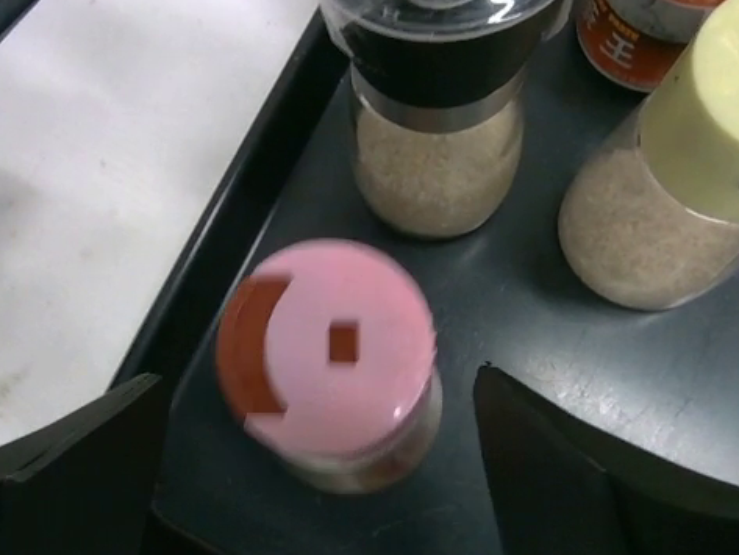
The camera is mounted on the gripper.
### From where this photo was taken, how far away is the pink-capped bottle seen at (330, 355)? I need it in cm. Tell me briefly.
Approximately 13.0 centimeters.

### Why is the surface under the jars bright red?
The surface under the jars is actually dark, close to black, not bright red.

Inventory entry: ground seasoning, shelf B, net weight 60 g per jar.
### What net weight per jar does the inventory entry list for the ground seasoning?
60 g

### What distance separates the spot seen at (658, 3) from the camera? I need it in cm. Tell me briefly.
Roughly 20.7 centimeters.

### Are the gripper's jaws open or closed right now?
They are open.

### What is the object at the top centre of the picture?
It is a clear glass jar with a black top, like a spice grinder, holding a pale tan seasoning.

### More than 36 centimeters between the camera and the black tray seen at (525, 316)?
no

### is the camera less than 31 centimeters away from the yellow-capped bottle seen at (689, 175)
yes

